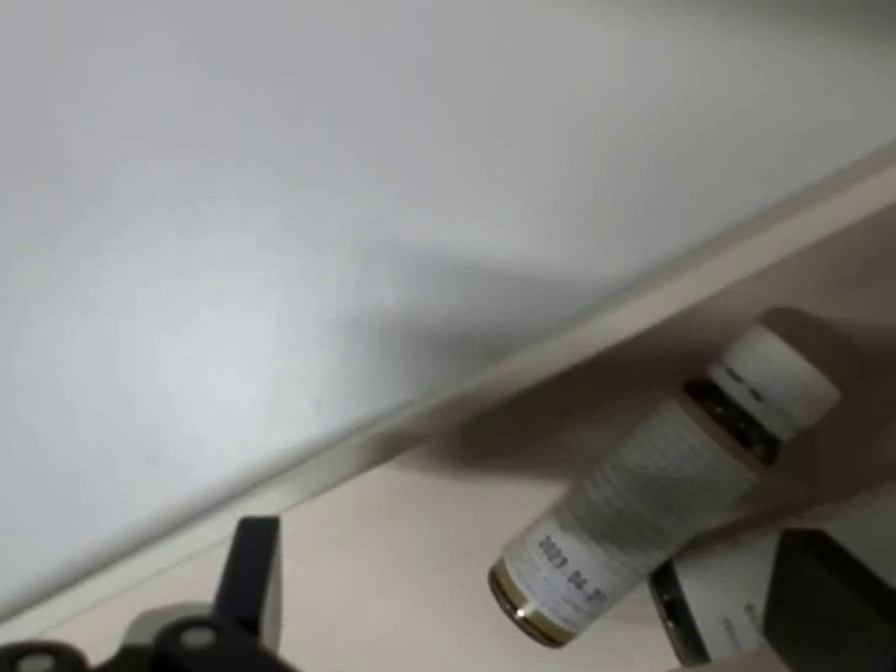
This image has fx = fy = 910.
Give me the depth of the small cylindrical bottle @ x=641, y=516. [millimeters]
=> 188 mm.
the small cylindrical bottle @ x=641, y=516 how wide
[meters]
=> 0.026 m.
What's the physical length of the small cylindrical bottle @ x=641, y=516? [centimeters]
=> 9.0 cm.
